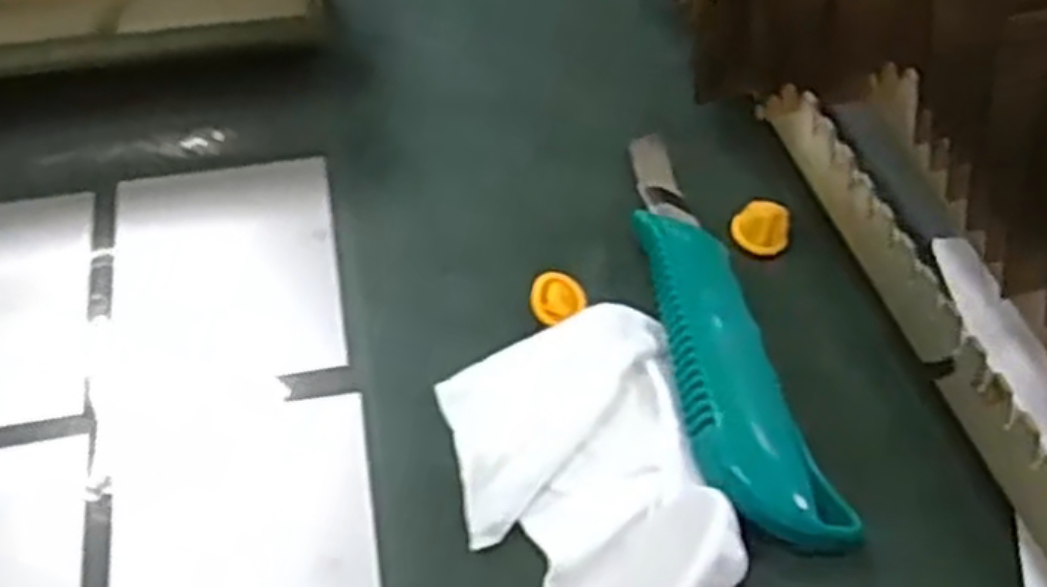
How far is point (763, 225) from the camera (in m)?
0.390
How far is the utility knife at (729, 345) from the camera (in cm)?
36.5
